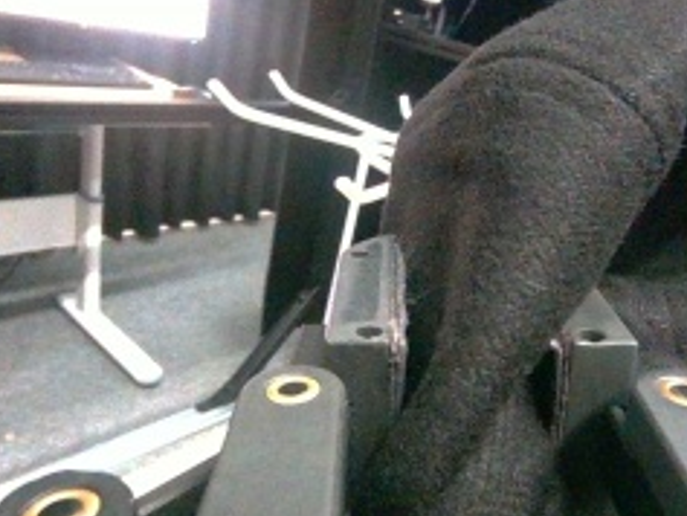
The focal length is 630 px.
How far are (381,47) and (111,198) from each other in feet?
3.906

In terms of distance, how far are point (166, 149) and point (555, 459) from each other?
2347mm

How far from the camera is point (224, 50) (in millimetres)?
2221

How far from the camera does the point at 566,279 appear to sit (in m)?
0.080

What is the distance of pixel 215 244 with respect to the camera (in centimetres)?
251.3

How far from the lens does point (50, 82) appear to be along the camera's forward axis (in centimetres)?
126.3

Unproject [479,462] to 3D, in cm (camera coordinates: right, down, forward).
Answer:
(1.7, 2.6, 7.7)

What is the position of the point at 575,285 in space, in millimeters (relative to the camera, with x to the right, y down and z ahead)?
(31, 4, 81)

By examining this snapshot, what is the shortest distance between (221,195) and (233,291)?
0.515m

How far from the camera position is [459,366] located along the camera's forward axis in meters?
0.078

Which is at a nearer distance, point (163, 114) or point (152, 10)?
point (163, 114)

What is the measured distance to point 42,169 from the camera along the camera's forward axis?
1946 millimetres

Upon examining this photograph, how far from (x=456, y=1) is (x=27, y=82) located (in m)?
1.014

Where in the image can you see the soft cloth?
(653, 215)

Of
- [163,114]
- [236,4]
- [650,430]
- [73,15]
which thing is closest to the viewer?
[650,430]

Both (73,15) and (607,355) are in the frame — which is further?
(73,15)

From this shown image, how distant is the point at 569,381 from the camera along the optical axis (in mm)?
78

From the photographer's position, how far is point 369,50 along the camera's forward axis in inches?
58.04
